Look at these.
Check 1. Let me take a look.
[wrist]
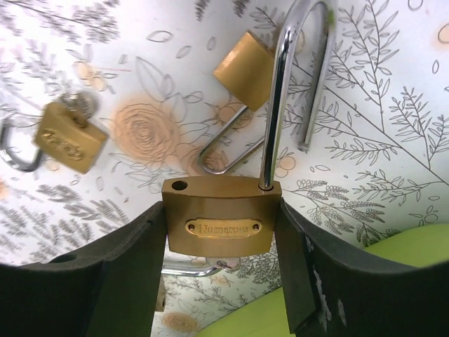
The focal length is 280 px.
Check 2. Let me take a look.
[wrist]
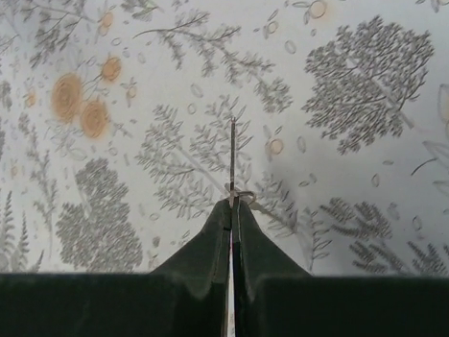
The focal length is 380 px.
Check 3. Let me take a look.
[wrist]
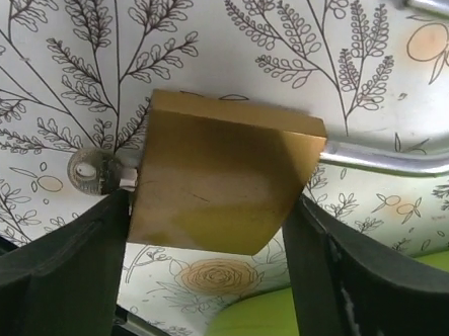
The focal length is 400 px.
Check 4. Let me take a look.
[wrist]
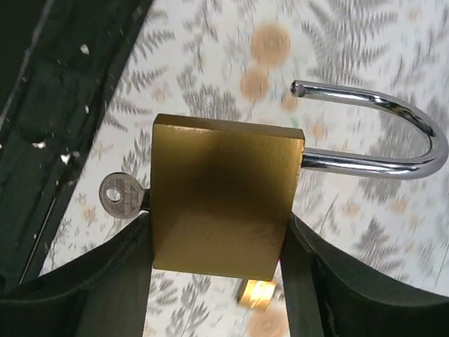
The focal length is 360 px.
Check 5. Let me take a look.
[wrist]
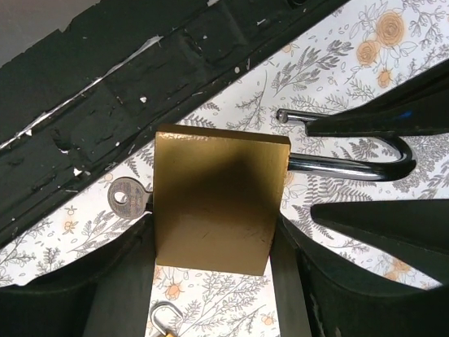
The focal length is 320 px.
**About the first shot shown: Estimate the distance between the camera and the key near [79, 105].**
It's roughly 16.2 cm from the lens.

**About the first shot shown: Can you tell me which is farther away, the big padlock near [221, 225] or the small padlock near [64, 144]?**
Farther: the small padlock

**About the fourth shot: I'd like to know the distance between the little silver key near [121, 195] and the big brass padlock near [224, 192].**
The distance is about 3.9 cm.

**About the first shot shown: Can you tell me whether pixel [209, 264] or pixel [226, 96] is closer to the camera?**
That's pixel [226, 96].

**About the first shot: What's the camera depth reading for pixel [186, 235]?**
Depth: 14.2 cm.

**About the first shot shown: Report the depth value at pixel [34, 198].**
About 21.0 cm.

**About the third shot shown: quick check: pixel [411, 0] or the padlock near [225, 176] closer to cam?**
It's pixel [411, 0].

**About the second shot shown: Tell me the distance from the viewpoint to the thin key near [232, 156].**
21.0 cm, roughly.

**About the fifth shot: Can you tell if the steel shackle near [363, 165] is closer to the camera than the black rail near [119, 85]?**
Yes.

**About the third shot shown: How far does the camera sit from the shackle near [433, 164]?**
Roughly 13.9 cm from the viewpoint.

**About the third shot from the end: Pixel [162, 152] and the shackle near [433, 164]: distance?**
Roughly 9.3 cm in a straight line.

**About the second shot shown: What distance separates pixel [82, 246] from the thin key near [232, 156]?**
approx 14.7 cm

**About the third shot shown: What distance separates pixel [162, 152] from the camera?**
11.5 cm or so.

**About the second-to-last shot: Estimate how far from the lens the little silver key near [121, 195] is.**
That's 13.3 cm.

